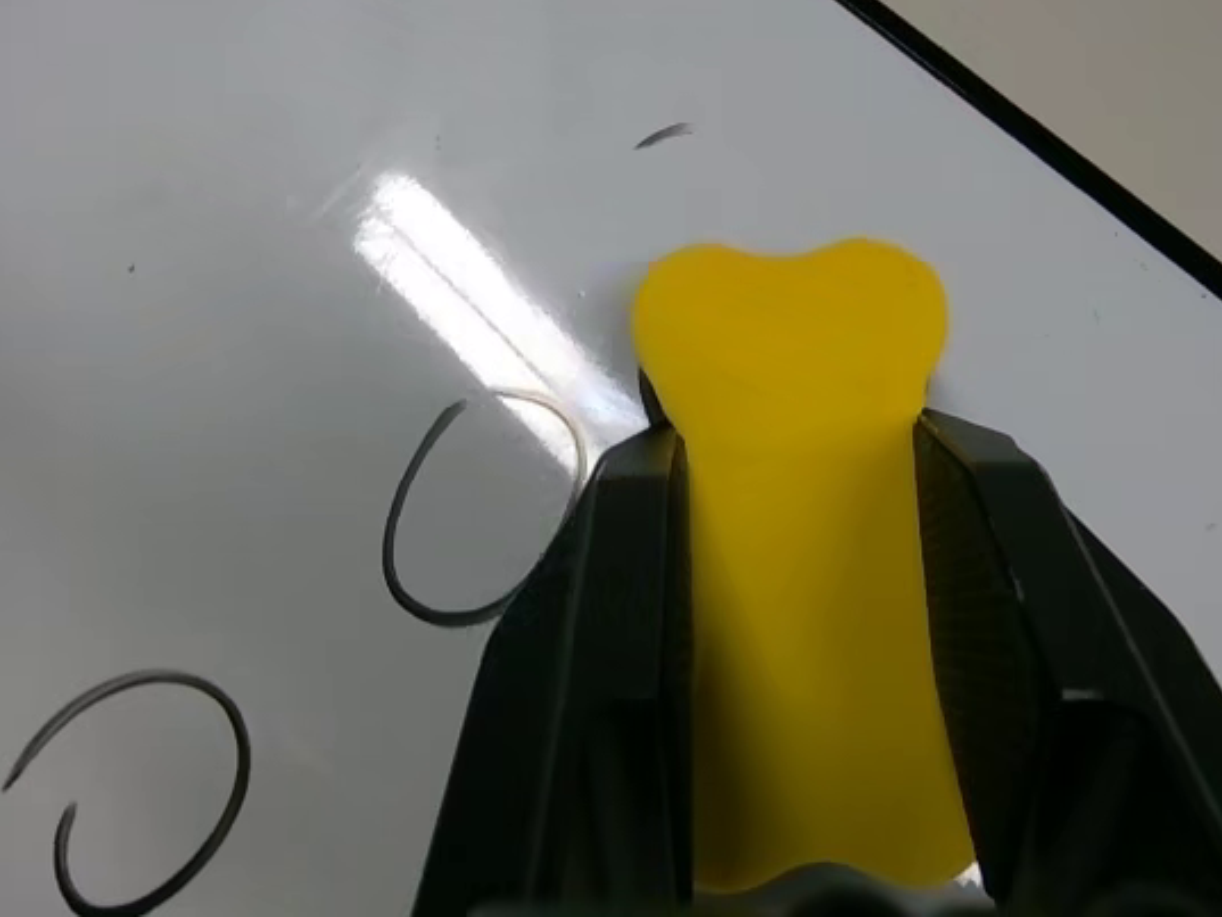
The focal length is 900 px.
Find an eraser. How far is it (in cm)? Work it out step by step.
Position in the image: (795, 508)
Edge pixels: (786, 256), (814, 858)
Span in the image = √((814 − 786)² + (858 − 256)²) = 603 px
Physical span ≈ 6.2 cm
Depth = focal length × physical span / span in the image = 900 × 6.2 / 603 = 9.3 cm
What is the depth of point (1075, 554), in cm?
7.0
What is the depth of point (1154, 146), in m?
0.135
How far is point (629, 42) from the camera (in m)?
0.137
